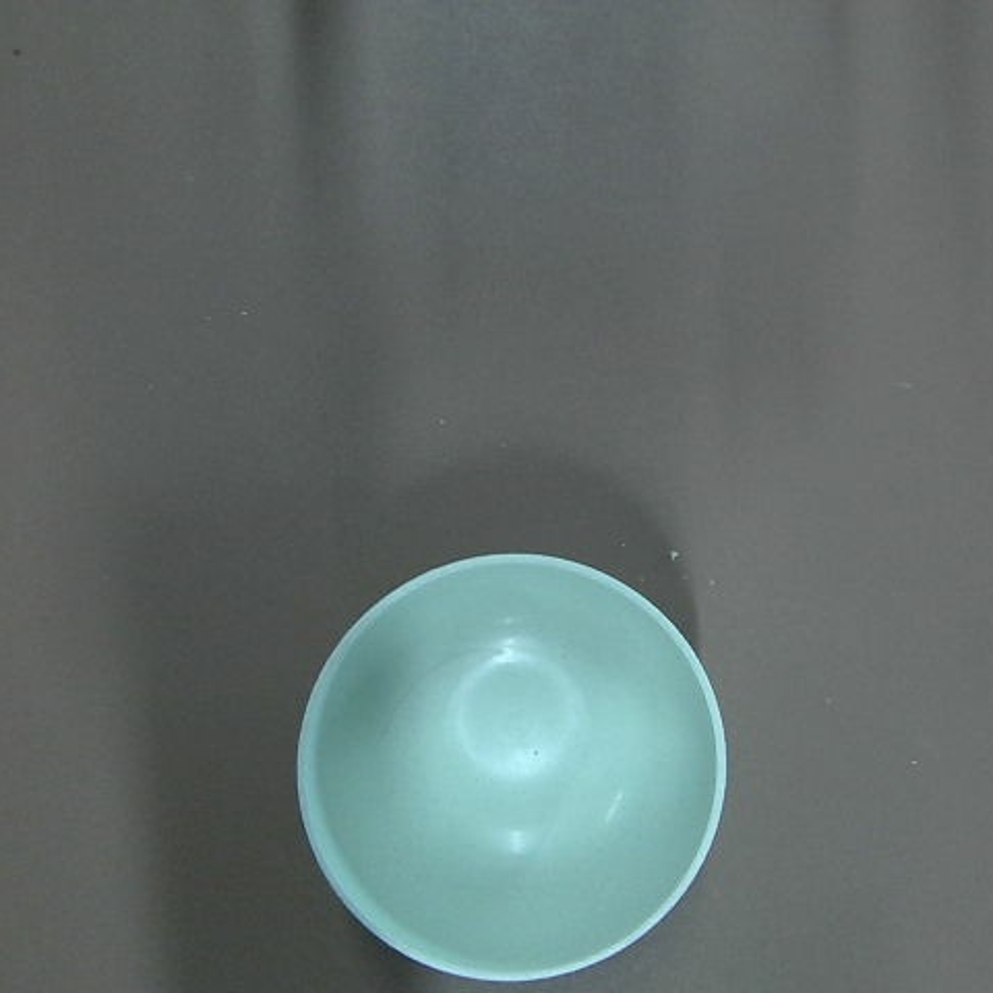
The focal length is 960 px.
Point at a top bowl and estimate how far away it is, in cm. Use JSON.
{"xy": [512, 749], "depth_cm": 35.5}
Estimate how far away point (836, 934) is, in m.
0.363
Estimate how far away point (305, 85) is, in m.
0.354
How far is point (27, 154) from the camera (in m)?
0.349
